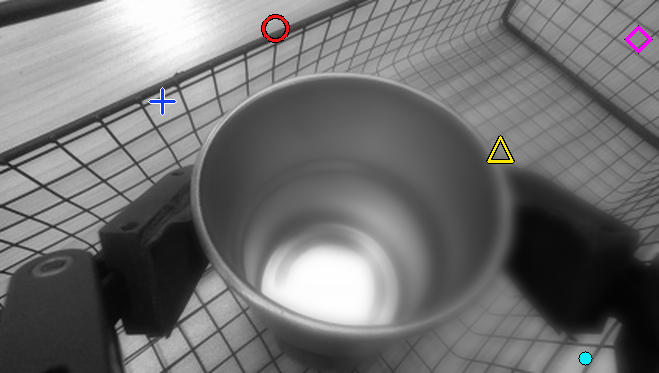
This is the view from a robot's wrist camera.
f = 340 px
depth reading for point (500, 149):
206mm.
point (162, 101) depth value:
207mm.
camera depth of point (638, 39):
263mm.
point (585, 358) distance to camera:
158mm.
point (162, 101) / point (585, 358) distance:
265mm.
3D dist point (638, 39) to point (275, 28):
281mm.
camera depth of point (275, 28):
242mm.
